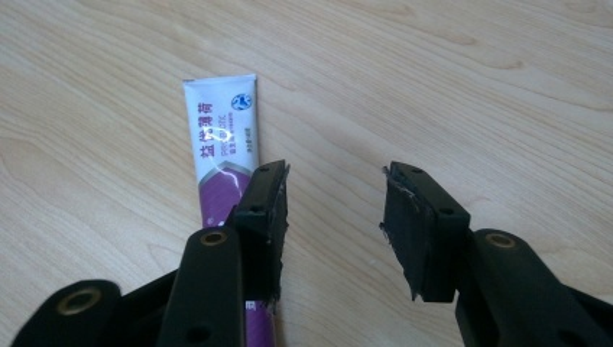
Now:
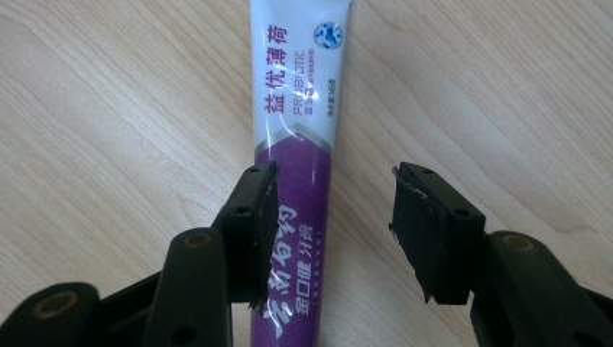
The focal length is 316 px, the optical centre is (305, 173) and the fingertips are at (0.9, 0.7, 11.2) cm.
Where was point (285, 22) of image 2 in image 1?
[210, 99]
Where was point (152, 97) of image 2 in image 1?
[122, 172]
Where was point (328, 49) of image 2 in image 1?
[242, 110]
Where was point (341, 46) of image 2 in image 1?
[252, 107]
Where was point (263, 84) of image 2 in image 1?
[198, 140]
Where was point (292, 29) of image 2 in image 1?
[216, 103]
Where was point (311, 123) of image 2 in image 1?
[236, 159]
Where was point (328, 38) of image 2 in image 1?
[242, 103]
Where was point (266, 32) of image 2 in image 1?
[197, 108]
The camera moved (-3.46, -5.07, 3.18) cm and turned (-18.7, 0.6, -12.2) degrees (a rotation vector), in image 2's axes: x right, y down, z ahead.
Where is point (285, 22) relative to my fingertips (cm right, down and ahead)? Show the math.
Match in image 1: (210, 99)
Lens distortion: small
Corrected for the turn = (210, 99) rotated by (18.7, -0.6, 12.2) degrees = (224, -47)
Parallax in y = -47 - 22 = -69 px
Pixels from centre = -47 - 173 = -220 px
Depth = (focal length * move down - pixels from centre * move ahead) / parallax = (316 * (-5.07) - (-220) * 3.18) / (-69) = (-1602.12 - (-699.6)) / (-69) = -902.52 / (-69) = 13.1 cm
Right of the camera = (x - centre x) * depth / focal length = (285 - 305) * 13.1 / 316 = -0.8 cm
Down from the camera = (y - centre y) * depth / focal length = (22 - 173) * 13.1 / 316 = -6.3 cm
Offset = (right, down, depth) - fingertips = (-0.8, -6.3, 13.1) - (0.9, 0.7, 11.2) = (-1.7, -7.0, 1.9) cm
Would the fingertips close on that exact spot? no
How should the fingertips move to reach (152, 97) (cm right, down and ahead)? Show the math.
Match in image 1: (122, 172)
Lens distortion: small
Corrected for the turn = (122, 172) rotated by (18.7, -0.6, 12.2) degrees = (119, 21)
Parallax in y = 21 - 97 = -76 px
Pixels from centre = 21 - 173 = -152 px
Depth = (focal length * move down - pixels from centre * move ahead) / parallax = (316 * (-5.07) - (-152) * 3.18) / (-76) = (-1602.12 - (-483.36)) / (-76) = -1118.76 / (-76) = 14.7 cm
Right of the camera = (x - centre x) * depth / focal length = (152 - 305) * 14.7 / 316 = -7.1 cm
Down from the camera = (y - centre y) * depth / focal length = (97 - 173) * 14.7 / 316 = -3.5 cm
Offset = (right, down, depth) - fingertips = (-7.1, -3.5, 14.7) - (0.9, 0.7, 11.2) = (-8.0, -4.2, 3.5) cm
Would the fingertips close on that exact spot? no
